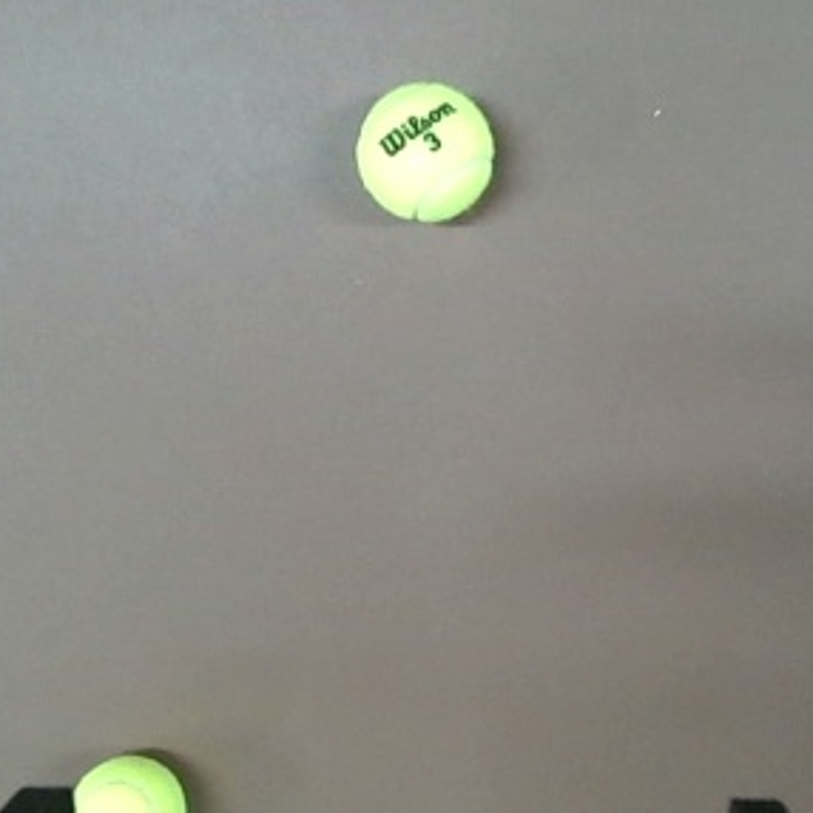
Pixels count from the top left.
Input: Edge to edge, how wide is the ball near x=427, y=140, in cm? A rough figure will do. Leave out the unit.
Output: 7
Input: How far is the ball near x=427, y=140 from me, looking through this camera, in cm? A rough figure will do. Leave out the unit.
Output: 53
